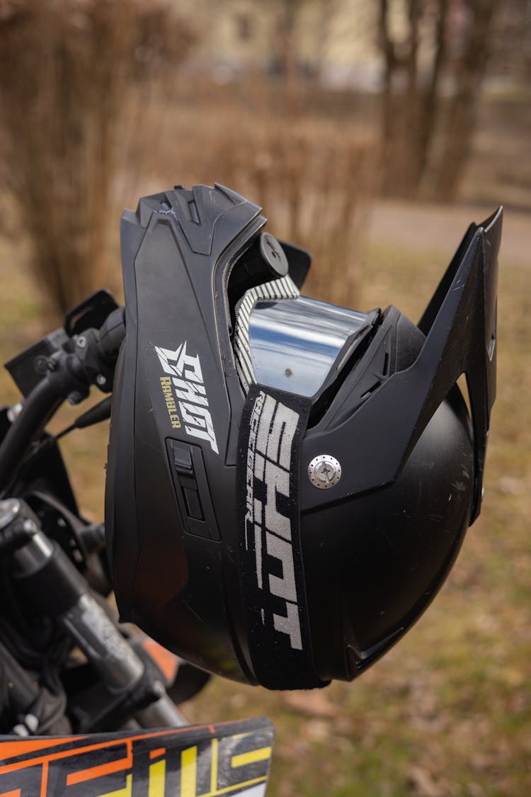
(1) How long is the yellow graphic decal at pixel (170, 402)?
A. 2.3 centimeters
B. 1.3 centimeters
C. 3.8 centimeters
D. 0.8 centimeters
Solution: C
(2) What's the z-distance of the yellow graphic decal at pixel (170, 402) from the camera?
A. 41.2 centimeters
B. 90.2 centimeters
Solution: B
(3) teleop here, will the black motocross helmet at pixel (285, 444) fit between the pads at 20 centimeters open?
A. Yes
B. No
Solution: B
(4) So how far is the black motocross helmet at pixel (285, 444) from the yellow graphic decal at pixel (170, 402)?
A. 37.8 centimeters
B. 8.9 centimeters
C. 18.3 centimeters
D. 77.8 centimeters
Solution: B
